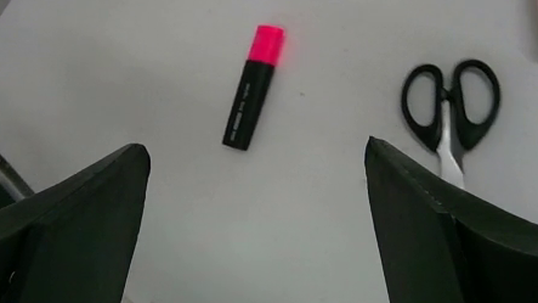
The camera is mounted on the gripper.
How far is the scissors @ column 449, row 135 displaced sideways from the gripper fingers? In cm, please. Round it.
right by 12cm
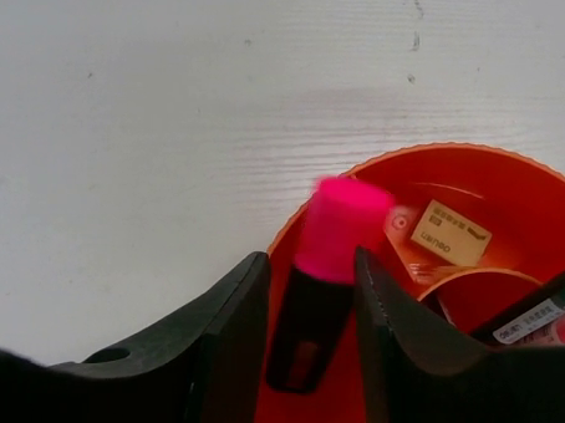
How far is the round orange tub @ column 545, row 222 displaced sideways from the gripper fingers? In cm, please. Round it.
right by 9cm
